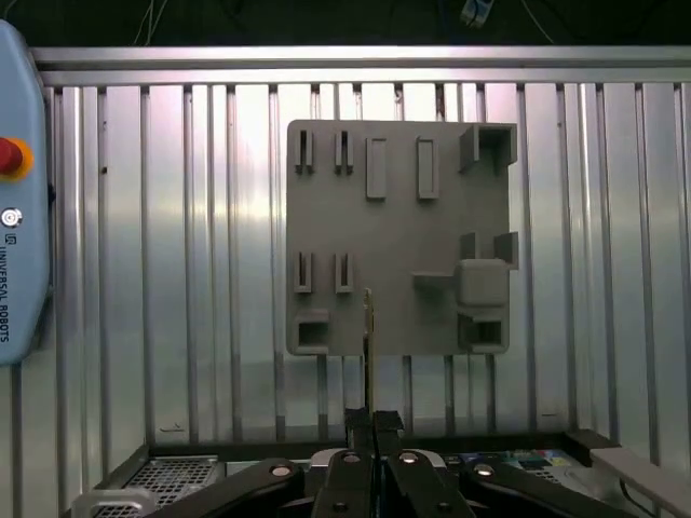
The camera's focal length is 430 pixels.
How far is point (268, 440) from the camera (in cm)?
39.0
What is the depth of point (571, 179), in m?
0.41
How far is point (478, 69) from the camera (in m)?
0.41
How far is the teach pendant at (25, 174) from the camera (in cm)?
37.3
